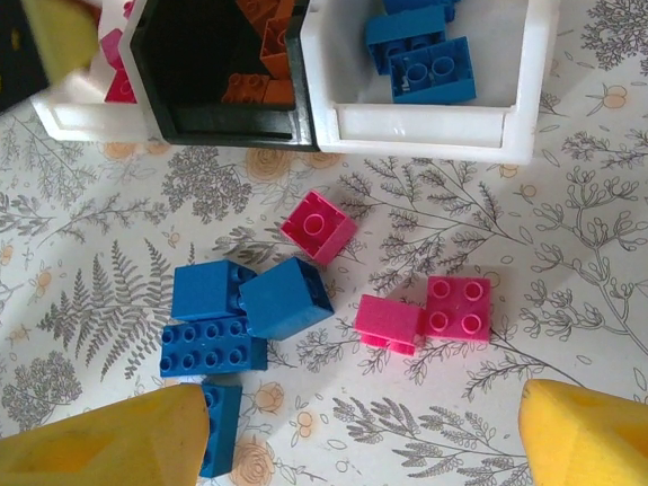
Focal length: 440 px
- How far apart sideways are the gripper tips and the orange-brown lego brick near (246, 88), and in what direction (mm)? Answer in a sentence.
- The arm's lateral step to align the jaws with the orange-brown lego brick near (246, 88) is 78 mm left.
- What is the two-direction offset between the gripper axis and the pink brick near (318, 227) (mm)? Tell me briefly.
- Shift 23 mm left and 33 mm down.
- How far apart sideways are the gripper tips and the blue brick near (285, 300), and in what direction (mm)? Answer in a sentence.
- The arm's lateral step to align the jaws with the blue brick near (285, 300) is 40 mm left.
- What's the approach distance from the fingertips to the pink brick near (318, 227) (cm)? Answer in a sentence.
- Projected onto the approach axis, the distance from the fingertips to the pink brick near (318, 227) comes to 16.9 cm.
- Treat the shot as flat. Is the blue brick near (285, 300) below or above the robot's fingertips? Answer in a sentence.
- In the shot, the blue brick near (285, 300) is above the robot's fingertips.
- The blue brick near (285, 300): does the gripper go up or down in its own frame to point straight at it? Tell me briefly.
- It's down in the gripper's frame.
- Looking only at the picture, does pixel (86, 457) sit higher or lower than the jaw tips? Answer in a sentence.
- In the picture, pixel (86, 457) appears lower than the jaw tips.
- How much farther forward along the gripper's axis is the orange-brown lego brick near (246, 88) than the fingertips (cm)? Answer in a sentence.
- Only counting the approach direction, the orange-brown lego brick near (246, 88) is forward of the fingertip plane by 25.3 cm.
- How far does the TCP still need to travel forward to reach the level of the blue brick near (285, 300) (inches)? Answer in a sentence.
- The axial distance from the jaws to the blue brick near (285, 300) is 5.3 in.
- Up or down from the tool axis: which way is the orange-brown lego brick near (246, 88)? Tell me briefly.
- Go up.
